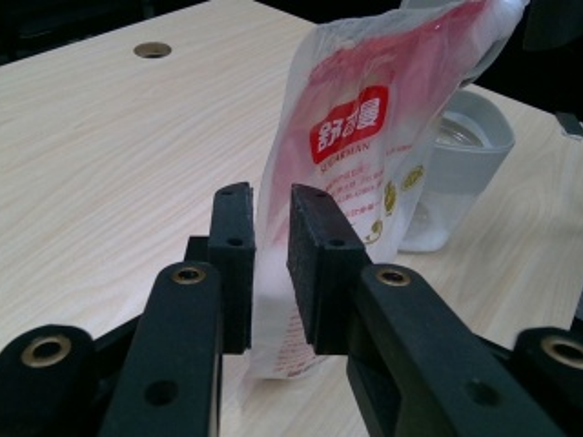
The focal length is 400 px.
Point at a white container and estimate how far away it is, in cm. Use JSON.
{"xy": [476, 137], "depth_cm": 27.4}
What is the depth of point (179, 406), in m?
0.048
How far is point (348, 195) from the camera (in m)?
0.125
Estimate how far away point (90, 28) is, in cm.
109.6
